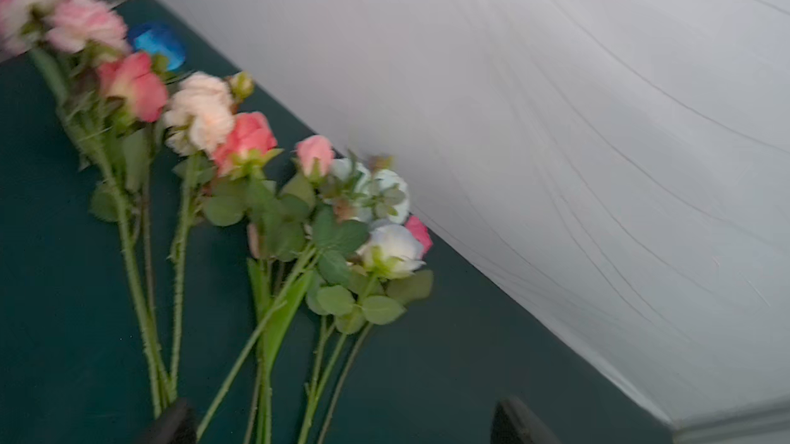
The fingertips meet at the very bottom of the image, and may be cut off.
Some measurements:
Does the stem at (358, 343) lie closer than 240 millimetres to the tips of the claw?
no
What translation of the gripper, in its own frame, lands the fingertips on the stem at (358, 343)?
19 millimetres right / 266 millimetres down / 283 millimetres forward
